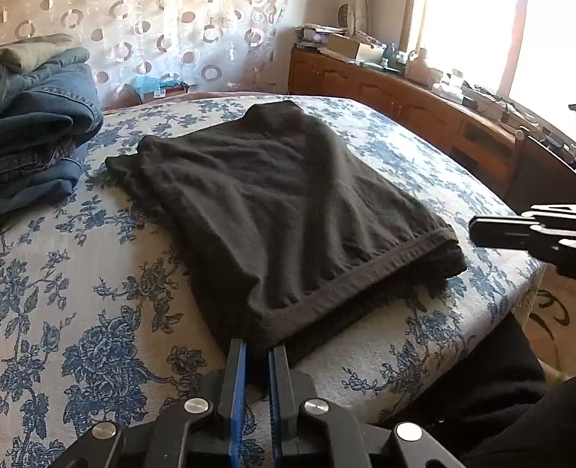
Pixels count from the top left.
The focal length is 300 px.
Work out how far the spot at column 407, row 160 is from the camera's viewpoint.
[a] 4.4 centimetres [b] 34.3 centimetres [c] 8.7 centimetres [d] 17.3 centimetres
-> b
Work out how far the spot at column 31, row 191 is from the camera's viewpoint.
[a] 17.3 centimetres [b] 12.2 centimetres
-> a
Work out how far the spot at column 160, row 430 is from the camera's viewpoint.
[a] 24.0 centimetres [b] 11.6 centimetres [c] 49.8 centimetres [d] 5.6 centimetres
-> d
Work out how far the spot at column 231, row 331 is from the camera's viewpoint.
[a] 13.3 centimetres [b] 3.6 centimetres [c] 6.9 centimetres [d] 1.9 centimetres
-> a
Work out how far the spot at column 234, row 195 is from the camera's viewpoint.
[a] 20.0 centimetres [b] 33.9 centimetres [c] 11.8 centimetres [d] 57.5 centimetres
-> a
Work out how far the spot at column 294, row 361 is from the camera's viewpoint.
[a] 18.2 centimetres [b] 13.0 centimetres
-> b
